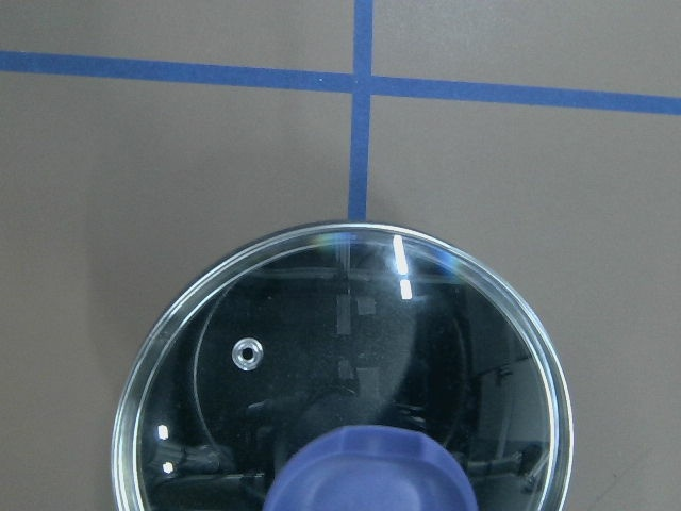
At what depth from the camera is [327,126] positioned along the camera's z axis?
26.5 cm

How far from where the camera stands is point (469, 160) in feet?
0.902

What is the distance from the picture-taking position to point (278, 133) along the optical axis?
0.862 feet

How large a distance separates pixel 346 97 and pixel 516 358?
0.159 metres

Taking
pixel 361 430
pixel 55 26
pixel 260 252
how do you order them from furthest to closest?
pixel 55 26 > pixel 260 252 > pixel 361 430

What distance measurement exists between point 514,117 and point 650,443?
0.214m

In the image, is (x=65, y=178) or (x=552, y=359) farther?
(x=65, y=178)

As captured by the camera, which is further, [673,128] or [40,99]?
[673,128]

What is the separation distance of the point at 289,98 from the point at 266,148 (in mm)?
29

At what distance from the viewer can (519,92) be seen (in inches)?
10.83

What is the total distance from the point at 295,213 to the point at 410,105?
8.6cm

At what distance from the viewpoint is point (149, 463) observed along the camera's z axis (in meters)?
0.222

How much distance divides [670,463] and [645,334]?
3.33 inches

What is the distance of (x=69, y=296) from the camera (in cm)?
25.7

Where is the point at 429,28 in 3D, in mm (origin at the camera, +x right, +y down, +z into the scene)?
(48, -124, 267)

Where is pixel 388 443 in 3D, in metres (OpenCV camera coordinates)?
(0.015, 0.058, 0.155)

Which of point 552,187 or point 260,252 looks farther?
point 552,187

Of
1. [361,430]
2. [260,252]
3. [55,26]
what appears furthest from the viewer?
[55,26]

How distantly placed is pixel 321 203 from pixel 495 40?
0.430 ft

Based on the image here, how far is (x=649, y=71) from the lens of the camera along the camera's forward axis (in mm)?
282

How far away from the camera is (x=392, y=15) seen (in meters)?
0.264

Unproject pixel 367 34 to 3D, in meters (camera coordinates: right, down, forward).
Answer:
(0.014, -0.119, 0.264)

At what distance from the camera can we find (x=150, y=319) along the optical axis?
0.263 m
